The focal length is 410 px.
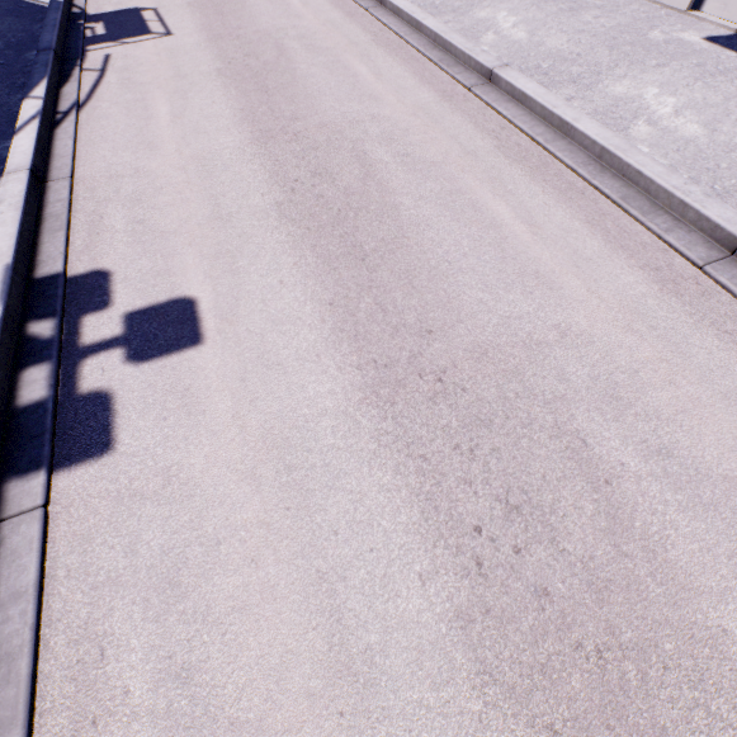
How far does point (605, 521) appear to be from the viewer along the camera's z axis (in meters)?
2.96

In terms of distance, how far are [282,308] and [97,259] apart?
2.52m

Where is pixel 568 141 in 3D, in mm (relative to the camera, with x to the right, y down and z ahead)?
(2933, -3324, 5756)

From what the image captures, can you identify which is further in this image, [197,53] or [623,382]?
[197,53]

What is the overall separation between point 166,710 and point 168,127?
25.3 ft

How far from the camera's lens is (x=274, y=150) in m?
6.15

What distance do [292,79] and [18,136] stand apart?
458 cm

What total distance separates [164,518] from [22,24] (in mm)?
14735

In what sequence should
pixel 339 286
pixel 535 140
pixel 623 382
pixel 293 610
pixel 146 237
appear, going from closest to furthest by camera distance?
pixel 293 610, pixel 623 382, pixel 339 286, pixel 146 237, pixel 535 140

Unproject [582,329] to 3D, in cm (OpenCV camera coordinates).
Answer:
(212, -39, 394)

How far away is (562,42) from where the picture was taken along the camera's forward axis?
804 cm

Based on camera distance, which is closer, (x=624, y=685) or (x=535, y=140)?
(x=624, y=685)

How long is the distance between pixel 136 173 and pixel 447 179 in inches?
179

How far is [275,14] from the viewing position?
982cm

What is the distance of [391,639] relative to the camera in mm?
2656

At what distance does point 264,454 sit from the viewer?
11.2 feet

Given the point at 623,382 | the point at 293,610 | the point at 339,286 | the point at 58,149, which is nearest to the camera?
the point at 293,610

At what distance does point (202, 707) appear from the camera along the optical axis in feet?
8.31

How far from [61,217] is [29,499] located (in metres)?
3.88

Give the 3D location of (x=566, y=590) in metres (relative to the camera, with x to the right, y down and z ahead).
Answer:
(1.33, 1.48, 2.75)

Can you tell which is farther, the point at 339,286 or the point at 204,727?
the point at 339,286

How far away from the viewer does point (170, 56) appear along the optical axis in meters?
8.54

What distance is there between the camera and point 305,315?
4.24 m
